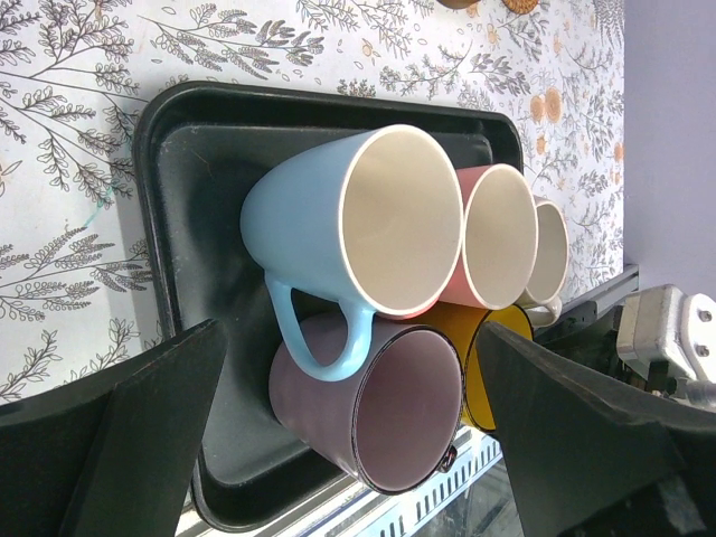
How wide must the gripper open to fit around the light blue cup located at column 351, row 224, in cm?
roughly 11 cm
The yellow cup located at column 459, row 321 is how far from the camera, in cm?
roughly 29 cm
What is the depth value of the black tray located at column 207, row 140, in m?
roughly 0.23 m
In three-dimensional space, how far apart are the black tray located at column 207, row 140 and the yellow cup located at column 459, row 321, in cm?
roughly 19 cm
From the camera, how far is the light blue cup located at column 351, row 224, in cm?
roughly 25 cm
